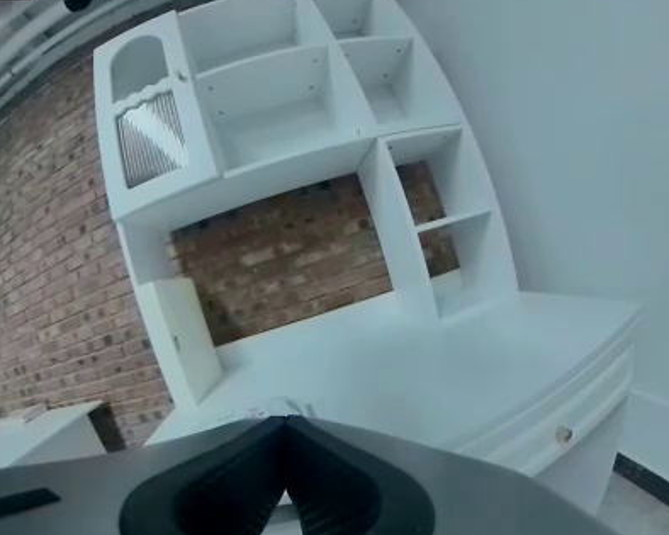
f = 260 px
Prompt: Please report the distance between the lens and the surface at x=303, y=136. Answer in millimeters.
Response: It's about 817 millimeters away.

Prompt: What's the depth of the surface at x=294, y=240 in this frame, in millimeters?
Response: Close to 870 millimeters.

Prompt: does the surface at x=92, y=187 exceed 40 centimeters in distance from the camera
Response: Yes.

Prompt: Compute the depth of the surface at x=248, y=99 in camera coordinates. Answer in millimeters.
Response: Somewhere near 718 millimeters.

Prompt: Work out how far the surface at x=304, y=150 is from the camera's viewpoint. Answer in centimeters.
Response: About 59.6 centimeters.

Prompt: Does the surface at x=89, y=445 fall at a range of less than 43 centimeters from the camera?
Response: No.

